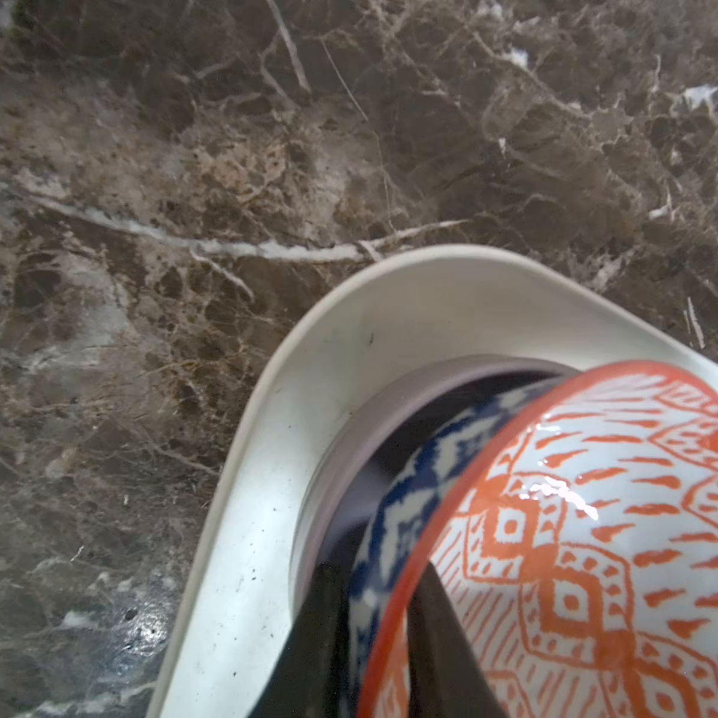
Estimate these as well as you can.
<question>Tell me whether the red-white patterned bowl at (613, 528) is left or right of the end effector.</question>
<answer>right</answer>
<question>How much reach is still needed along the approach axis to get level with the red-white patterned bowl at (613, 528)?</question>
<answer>4.0 centimeters</answer>
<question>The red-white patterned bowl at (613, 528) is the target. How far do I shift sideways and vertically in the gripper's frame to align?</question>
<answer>right 8.6 centimeters, down 2.6 centimeters</answer>
